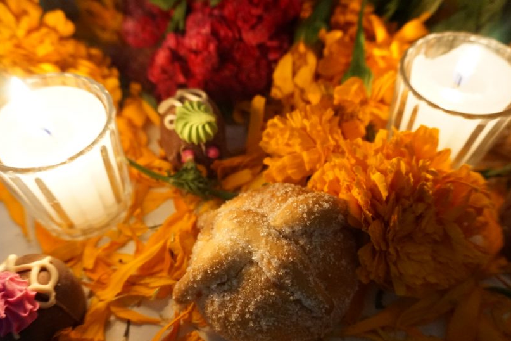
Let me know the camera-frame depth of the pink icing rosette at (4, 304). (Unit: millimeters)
That's 265 millimeters.
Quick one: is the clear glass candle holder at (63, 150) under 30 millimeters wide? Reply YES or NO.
NO
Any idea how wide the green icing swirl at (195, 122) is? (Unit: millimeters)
21 millimeters
